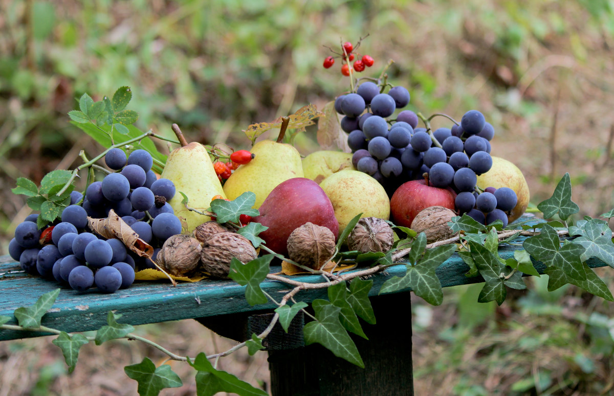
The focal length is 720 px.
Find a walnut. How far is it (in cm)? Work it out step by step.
Location: (225, 252)
Edge pixels: (201, 262), (250, 242)
Apparent size = sqrt((250 - 201)**2 + (262 - 242)**2) = 53 px
True size ~ 4.2 cm
Depth = focal length * true size / apparent size = 720 * 4.2 / 53 = 57.1 cm
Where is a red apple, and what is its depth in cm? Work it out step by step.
Location: (294, 211)
Edge pixels: (258, 235), (326, 195)
Apparent size = sqrt((326 - 258)**2 + (235 - 195)**2) = 79 px
True size ~ 6.8 cm
Depth = focal length * true size / apparent size = 720 * 6.8 / 79 = 62.0 cm
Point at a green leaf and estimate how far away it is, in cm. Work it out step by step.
Location: (331, 333)
Edge pixels: (311, 304), (363, 368)
Apparent size = sqrt((363 - 311)**2 + (368 - 304)**2) = 82 px
True size ~ 5.9 cm
Depth = focal length * true size / apparent size = 720 * 5.9 / 82 = 51.8 cm
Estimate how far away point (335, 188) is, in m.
0.671
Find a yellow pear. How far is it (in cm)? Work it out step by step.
Location: (192, 181)
Edge pixels: (174, 126), (196, 227)
Apparent size = sqrt((196 - 174)**2 + (227 - 126)**2) = 103 px
True size ~ 9.7 cm
Depth = focal length * true size / apparent size = 720 * 9.7 / 103 = 67.8 cm
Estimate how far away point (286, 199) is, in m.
0.620
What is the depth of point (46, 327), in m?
0.495
